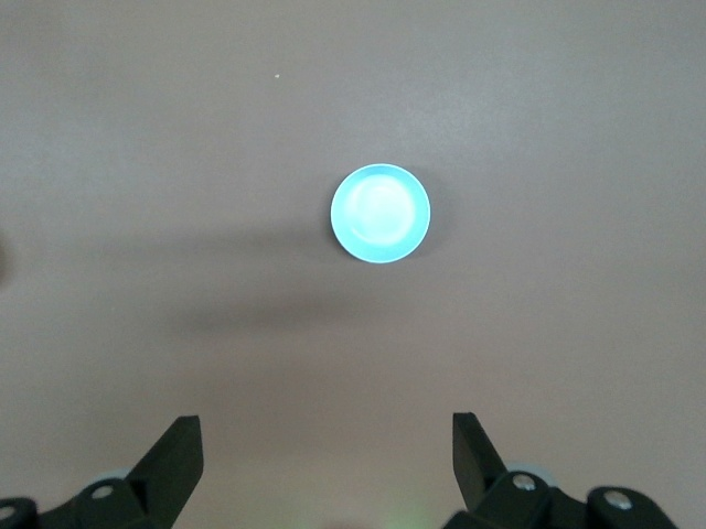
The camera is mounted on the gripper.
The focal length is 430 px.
**Question:** how far do I still have to push forward to be even with the blue bowl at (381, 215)
(Unit: mm)
**Answer:** about 409 mm

**Question:** Left or right of the gripper: the blue bowl?
**Answer:** right

**Question:** Wrist camera view: which way, up or down, to aim the gripper at the blue bowl?
**Answer:** up

